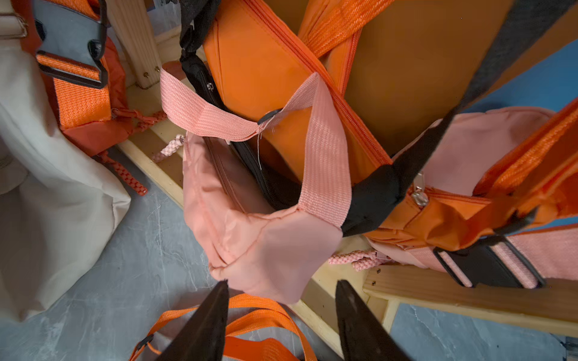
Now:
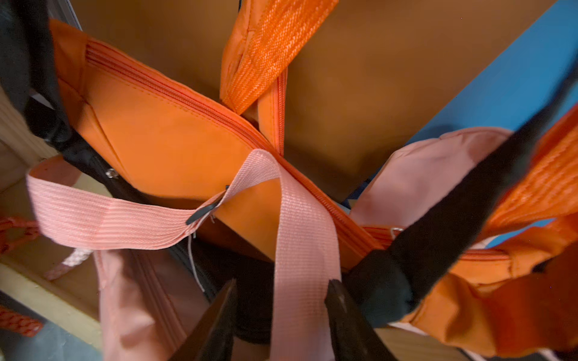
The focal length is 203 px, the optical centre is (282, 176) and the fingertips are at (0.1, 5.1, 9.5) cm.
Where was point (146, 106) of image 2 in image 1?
[253, 33]
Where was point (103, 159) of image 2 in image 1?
[209, 73]
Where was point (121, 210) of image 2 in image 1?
[212, 112]
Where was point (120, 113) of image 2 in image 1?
[234, 35]
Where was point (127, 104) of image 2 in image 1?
[241, 27]
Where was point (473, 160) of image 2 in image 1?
[512, 137]
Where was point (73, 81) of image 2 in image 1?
[221, 3]
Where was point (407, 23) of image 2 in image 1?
out of view
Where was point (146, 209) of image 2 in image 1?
[229, 115]
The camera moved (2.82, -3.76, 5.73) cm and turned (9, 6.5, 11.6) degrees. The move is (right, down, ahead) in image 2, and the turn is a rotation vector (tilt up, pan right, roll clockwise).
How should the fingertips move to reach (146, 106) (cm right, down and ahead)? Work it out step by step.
In image 1: (253, 33)
Lens distortion: small
Without the rotation = (253, 33) rotated by (-9, -6.5, -11.6) degrees = (209, 83)
Shift in x = 209 - 146 = 63 px
Pixels from centre = 209 - 282 = -73 px
Depth = (focal length × move right - pixels from centre × move ahead) / shift = (203 × 2.82 - (-73) × 5.73) / 63 = (572.46 - (-418.29)) / 63 = 990.75 / 63 = 15.7 cm
Right of the camera ≈ -10.6 cm
Down from the camera ≈ -5.0 cm
From the fingertips = (right, down, depth) - fingertips = (-10.6, -5.0, 15.7) - (0.1, 5.1, 9.5) = (-10.7, -10.1, 6.2) cm
Between the fingers? no
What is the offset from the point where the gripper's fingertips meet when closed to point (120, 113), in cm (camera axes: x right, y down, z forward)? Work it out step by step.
In image 1: (234, 35)
Lens distortion: small
Without the rotation = (234, 35) rotated by (-9, -6.5, -11.6) degrees = (191, 87)
Shift in x = 191 - 120 = 71 px
Pixels from centre = 191 - 282 = -91 px
Depth = (focal length × move right - pixels from centre × move ahead) / shift = (203 × 2.82 - (-91) × 5.73) / 71 = (572.46 - (-521.43)) / 71 = 1093.89 / 71 = 15.4 cm
Right of the camera ≈ -12.3 cm
Down from the camera ≈ -4.4 cm
From the fingertips = (right, down, depth) - fingertips = (-12.3, -4.4, 15.4) - (0.1, 5.1, 9.5) = (-12.4, -9.5, 5.9) cm
Between the fingers? no
